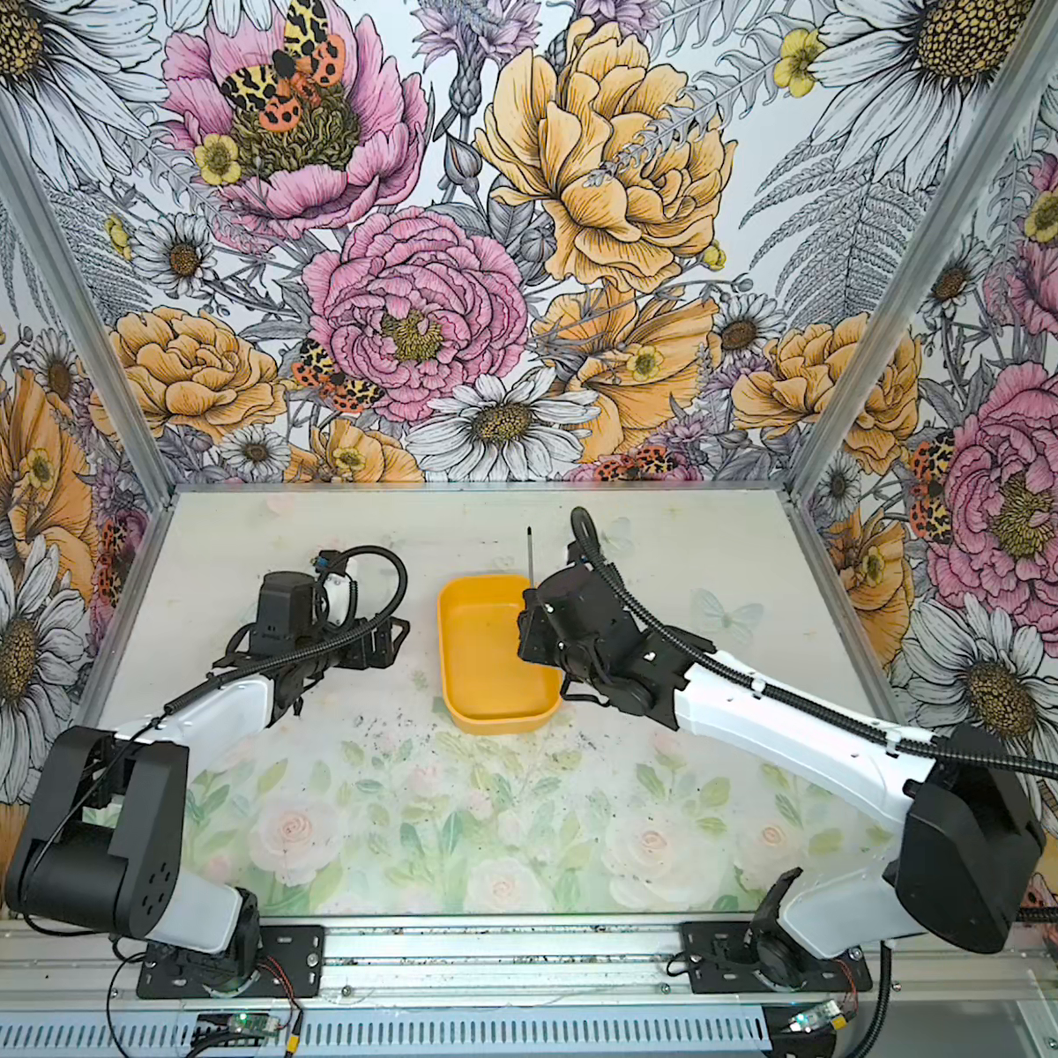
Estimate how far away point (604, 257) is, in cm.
95.4
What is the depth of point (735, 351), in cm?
107.1
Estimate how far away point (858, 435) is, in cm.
111.7
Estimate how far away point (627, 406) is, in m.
1.147
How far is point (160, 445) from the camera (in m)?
1.209
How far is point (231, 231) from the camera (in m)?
0.922
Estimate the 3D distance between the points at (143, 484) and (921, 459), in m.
1.266
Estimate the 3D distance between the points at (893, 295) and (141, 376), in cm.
115.8
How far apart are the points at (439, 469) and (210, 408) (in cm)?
41.5
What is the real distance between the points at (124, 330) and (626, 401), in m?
0.812
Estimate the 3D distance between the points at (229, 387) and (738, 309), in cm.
81.8
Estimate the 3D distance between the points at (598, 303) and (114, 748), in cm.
86.3
